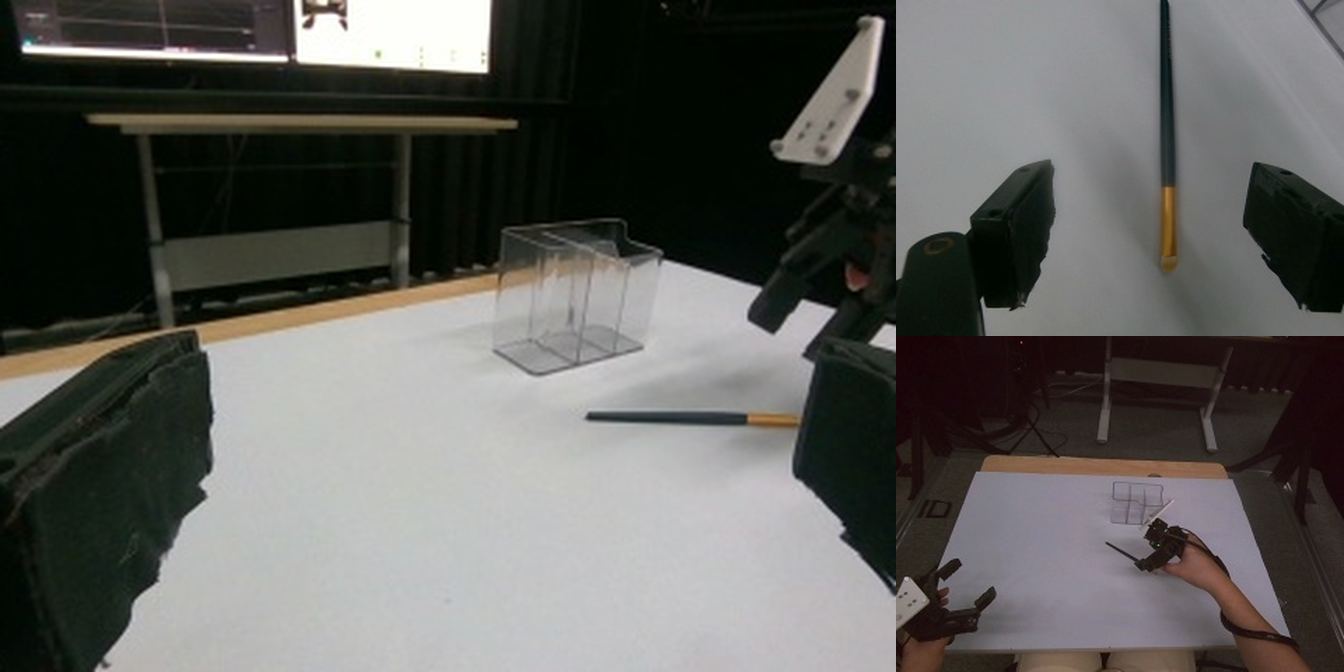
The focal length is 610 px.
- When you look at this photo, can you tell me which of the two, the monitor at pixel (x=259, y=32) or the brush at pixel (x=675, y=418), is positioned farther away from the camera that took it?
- the monitor
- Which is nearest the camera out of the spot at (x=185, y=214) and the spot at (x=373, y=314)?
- the spot at (x=373, y=314)
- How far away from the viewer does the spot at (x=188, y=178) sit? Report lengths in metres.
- 1.95 m
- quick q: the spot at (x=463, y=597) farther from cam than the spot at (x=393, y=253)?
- no
